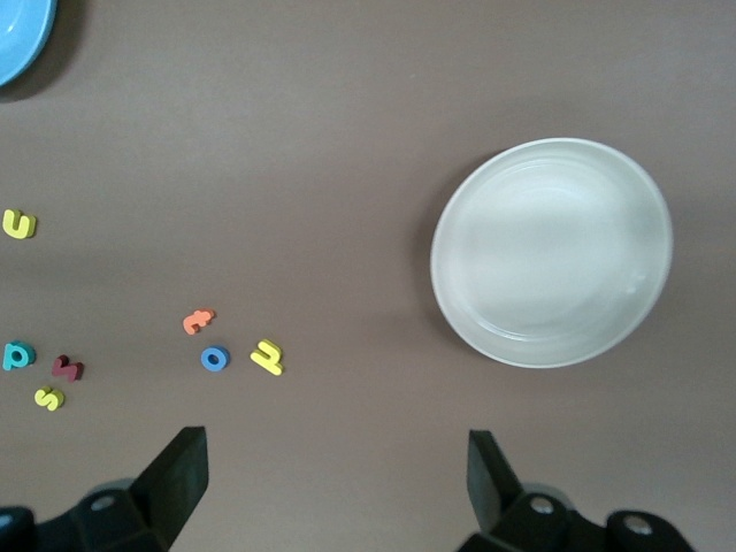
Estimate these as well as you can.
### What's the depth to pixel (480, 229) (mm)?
~388 millimeters.

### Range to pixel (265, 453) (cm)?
~47.1 centimeters.

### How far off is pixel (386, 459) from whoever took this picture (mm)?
~464 millimeters.

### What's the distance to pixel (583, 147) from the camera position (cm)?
~35.1 centimeters.

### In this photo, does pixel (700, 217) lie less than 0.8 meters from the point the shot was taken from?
Yes.

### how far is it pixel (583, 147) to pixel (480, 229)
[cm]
~10.3 centimeters.

